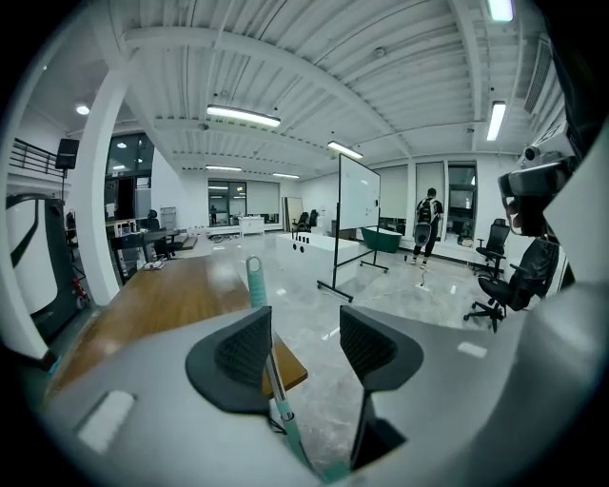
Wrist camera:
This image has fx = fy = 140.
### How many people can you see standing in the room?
Just one

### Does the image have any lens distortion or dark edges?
Yes, it's a fisheye view with strong curving and black corners.

### Less than 1 m from the camera: is that where the rolling whiteboard at 361,193 is?
no

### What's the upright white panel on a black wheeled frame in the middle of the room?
It's a rolling whiteboard.

### Report the depth value at the spot at 329,214. Answer in m. Just the number.
5.3

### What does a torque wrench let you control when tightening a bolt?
How much torque is applied

### Can you tell how far the ceiling lights at 242,116 is from the camera, in m? Just the number.
1.6

